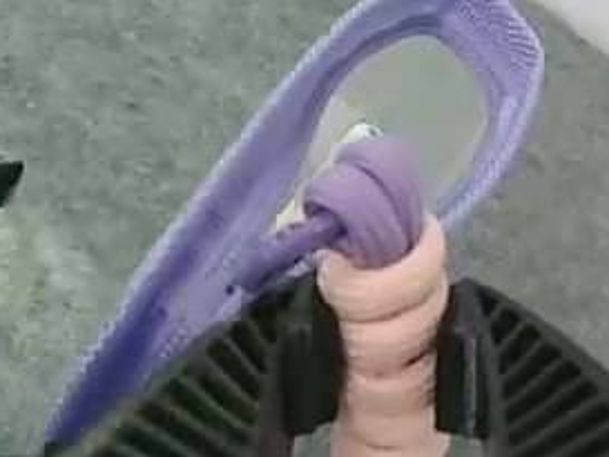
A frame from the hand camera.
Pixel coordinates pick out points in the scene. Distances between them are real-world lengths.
> So how far is the spot at pixel (549, 34) from the spot at pixel (45, 65)?
25.0cm
> Is the spot at pixel (549, 34) or the spot at pixel (554, 380) the nearer one?
the spot at pixel (554, 380)
> Using depth, how far is the spot at pixel (462, 266) from the spot at pixel (246, 346)?
32.3cm
> i need the depth for the spot at pixel (293, 47)
45.2cm
> Estimate the distance that separates the spot at pixel (250, 451) and the spot at pixel (554, 380).
3.3cm
> The spot at pixel (45, 65) closer than the spot at pixel (250, 451)?
no
> Which of these is closer to the viewer: the spot at pixel (246, 346) or the spot at pixel (462, 266)?
the spot at pixel (246, 346)
